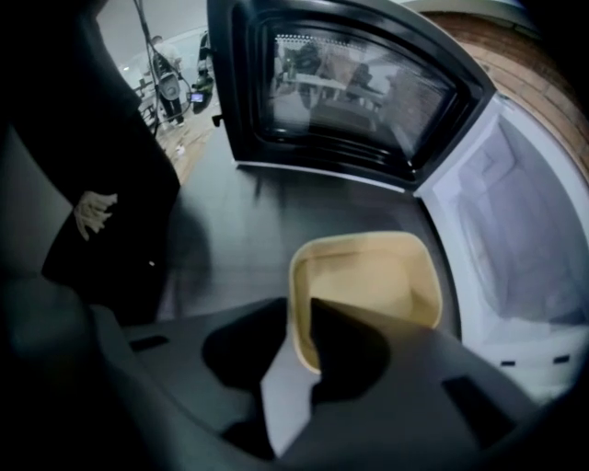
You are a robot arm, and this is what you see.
Find the distance between the container at pixel (368, 275) and the camera. (Use "can't see it" if it's out of view.)
=> Roughly 17 centimetres.
